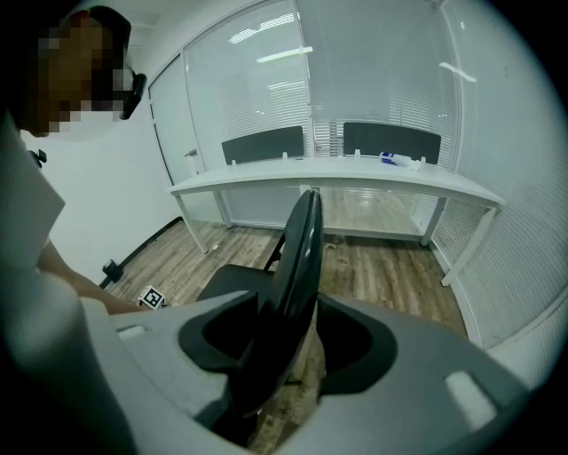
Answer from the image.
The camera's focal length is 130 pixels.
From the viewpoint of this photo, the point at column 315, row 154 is 97.4 centimeters away.
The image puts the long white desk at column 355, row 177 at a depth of 47.4 centimeters.
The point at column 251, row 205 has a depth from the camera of 151.0 centimeters.
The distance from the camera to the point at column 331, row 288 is 86.7 centimeters.
